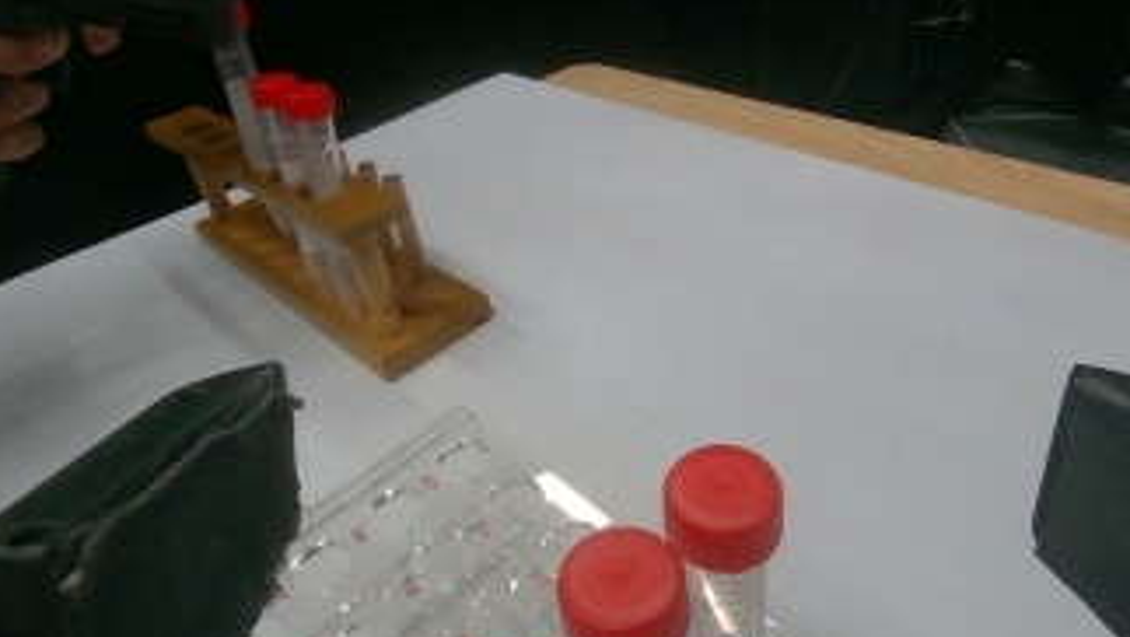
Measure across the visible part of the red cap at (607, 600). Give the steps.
Actual span ≈ 2.0 cm
Endpoints: (561, 600), (687, 600)
Span in pixels = 687 − 561 = 126 px
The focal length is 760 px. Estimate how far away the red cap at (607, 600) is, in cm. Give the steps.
Depth = focal length × actual span / span in pixels = 760 × 2.0 / 126 = 12.1 cm
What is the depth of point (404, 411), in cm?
35.2
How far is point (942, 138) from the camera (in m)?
1.817
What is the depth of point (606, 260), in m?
0.432
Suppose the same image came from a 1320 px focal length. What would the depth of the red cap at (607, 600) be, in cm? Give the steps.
Depth = focal length × actual span / span in pixels = 1320 × 2.0 / 126 = 21.0 cm
